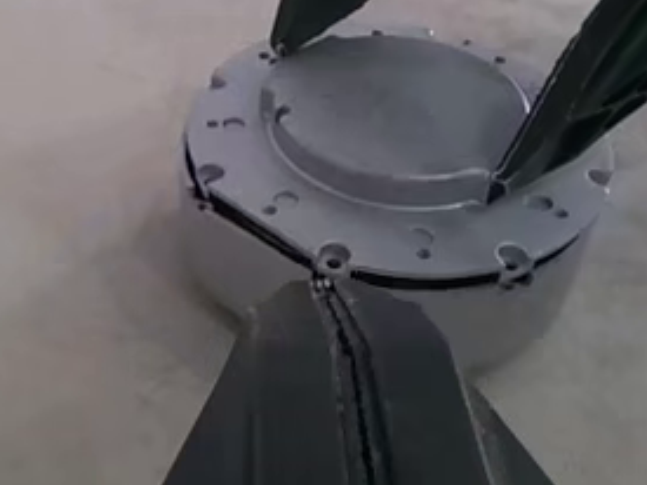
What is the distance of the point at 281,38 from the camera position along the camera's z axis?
0.729 ft

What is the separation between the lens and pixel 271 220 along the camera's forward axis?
0.19 meters

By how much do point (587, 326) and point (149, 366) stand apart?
9.8 cm

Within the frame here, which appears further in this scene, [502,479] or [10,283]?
[10,283]

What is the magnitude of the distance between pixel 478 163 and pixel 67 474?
0.335ft

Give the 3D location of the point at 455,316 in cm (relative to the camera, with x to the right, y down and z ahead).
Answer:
(2.5, 1.4, 18.6)

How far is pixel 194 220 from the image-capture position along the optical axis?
0.664 feet

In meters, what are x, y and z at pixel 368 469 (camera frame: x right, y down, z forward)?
(0.003, 0.016, 0.065)

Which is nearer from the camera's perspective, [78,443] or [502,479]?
[502,479]

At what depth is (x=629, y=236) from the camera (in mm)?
241

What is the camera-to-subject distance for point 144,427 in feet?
0.59

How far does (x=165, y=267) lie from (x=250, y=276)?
3.0cm

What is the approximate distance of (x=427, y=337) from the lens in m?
0.08

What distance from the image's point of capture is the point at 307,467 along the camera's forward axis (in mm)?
65

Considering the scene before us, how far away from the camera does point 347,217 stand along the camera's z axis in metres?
0.19

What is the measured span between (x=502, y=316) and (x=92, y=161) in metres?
0.12

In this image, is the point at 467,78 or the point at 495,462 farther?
the point at 467,78
